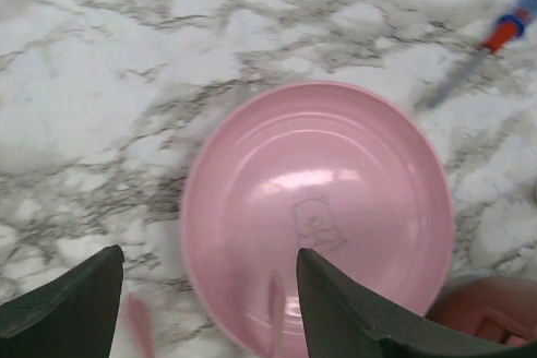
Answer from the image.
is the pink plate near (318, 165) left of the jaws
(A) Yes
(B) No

B

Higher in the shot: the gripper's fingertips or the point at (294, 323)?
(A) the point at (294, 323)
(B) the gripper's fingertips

B

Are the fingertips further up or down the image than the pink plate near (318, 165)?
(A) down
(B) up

A

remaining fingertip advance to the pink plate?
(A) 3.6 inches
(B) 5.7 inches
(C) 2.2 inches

B

